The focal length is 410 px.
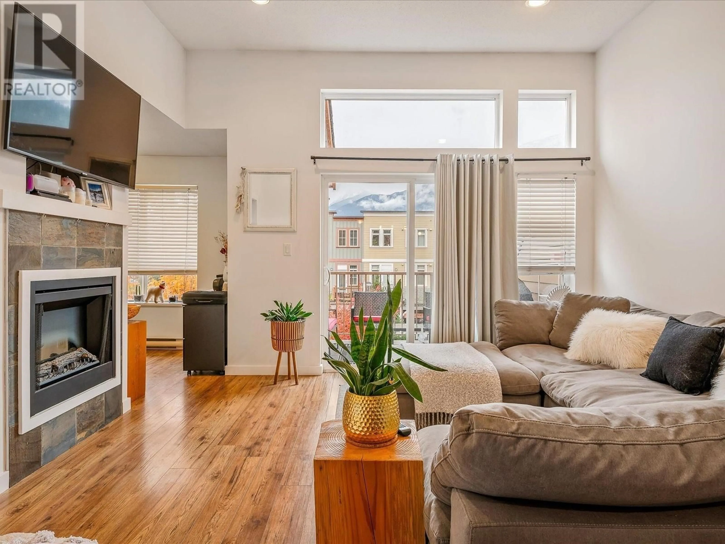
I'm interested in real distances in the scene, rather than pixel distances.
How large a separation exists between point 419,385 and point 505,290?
6.02 ft

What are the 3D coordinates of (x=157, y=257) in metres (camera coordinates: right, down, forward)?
(-2.51, -0.18, 5.02)

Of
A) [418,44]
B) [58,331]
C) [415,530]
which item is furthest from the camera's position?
[418,44]

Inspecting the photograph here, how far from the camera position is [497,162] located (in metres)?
3.85

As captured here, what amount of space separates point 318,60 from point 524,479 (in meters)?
4.04

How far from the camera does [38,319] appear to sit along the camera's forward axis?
7.38 feet

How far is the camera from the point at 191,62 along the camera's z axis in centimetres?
388

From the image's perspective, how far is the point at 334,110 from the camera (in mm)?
4070

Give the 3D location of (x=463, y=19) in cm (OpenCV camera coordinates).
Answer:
(83, -207, 335)

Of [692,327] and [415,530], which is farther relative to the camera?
[692,327]

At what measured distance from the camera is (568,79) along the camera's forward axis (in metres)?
3.95

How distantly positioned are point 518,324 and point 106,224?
10.0 ft

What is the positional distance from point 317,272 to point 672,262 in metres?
2.82

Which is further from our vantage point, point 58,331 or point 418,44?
point 418,44

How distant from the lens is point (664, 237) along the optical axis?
2971mm

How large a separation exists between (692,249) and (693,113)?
885 mm

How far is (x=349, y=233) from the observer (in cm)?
415

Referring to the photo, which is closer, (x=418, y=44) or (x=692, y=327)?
(x=692, y=327)

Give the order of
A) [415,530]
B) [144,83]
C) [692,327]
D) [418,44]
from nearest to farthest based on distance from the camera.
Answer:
1. [415,530]
2. [692,327]
3. [144,83]
4. [418,44]

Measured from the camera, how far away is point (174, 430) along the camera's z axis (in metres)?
2.62

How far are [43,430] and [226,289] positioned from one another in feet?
6.85

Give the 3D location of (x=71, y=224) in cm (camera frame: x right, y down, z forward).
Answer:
(-171, -28, 241)

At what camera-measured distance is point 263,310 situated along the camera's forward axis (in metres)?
3.95
